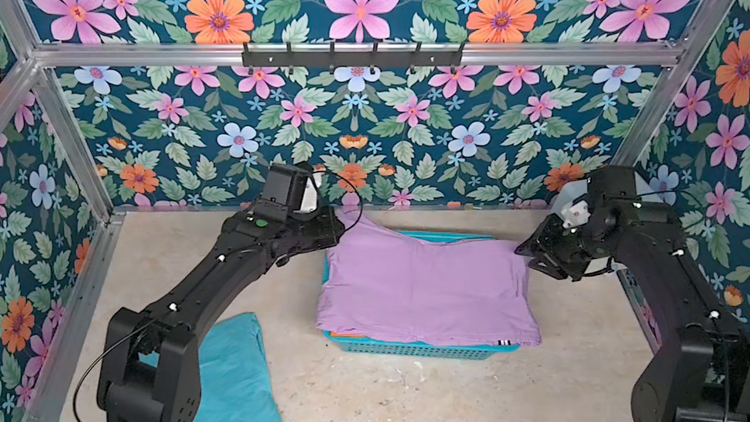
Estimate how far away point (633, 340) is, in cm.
102.5
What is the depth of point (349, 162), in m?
1.170
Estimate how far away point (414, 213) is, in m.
1.240
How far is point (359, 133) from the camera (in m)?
1.117
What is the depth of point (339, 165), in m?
1.171
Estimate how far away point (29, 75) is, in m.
0.950
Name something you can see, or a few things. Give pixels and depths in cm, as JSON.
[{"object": "black hook rail", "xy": [289, 59], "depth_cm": 94.7}]
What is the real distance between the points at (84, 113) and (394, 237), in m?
0.683
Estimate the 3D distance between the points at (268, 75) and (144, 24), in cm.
23.7
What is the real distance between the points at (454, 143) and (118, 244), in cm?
78.3
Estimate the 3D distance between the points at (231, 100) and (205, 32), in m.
0.147
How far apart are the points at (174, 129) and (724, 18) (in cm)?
103.3
